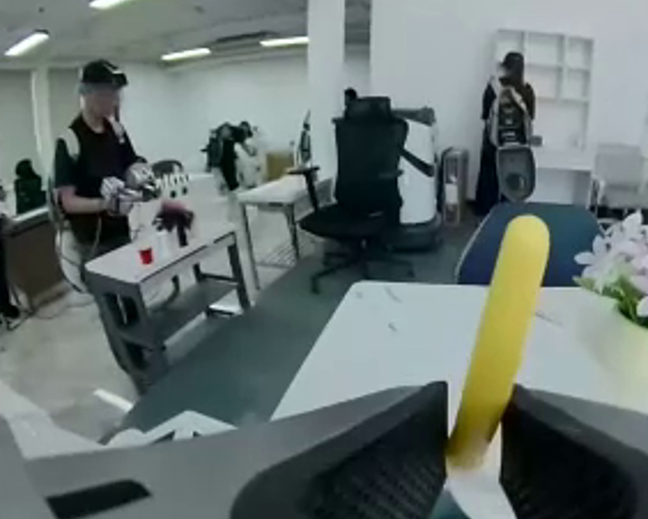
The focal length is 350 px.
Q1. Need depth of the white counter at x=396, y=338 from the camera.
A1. 48.6 centimetres.

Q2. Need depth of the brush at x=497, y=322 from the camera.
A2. 8.7 centimetres.

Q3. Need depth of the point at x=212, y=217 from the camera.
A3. 197.4 centimetres.

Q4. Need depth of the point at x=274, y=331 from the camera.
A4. 200.3 centimetres.

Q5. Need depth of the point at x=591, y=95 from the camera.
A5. 228.2 centimetres.

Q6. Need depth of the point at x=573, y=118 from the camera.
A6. 245.4 centimetres.

